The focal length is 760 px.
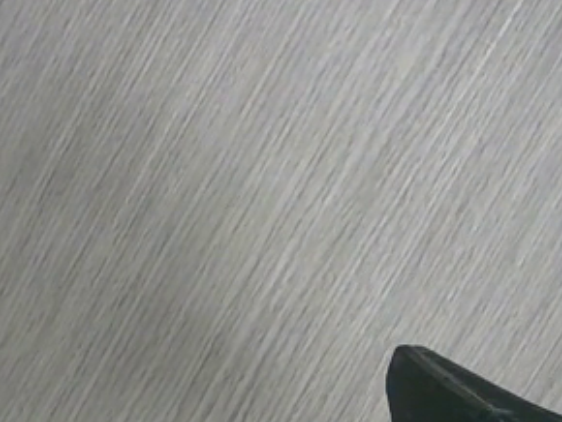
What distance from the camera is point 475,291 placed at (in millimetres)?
281

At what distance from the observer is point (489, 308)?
0.925 ft

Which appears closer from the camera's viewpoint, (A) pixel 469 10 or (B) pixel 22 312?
(B) pixel 22 312

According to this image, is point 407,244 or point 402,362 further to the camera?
point 407,244

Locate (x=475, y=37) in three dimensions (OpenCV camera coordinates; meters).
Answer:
(0.067, -0.060, 0.279)

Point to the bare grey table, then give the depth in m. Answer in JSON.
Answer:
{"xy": [183, 84], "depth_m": 0.264}

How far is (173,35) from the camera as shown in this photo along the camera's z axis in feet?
0.863

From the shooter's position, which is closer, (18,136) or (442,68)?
(18,136)

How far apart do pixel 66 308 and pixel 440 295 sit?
133 millimetres

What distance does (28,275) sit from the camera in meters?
0.256

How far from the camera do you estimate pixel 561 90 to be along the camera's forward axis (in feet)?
0.934

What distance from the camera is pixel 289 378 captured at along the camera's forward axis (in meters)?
0.271

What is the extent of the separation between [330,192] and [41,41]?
11.2 centimetres

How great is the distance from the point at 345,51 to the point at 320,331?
3.88 inches

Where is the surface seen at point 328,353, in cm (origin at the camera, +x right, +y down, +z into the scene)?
(1.7, 5.1, 27.3)

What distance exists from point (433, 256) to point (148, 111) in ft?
0.370

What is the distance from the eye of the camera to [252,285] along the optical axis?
0.268 m

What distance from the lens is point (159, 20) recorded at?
0.860 ft
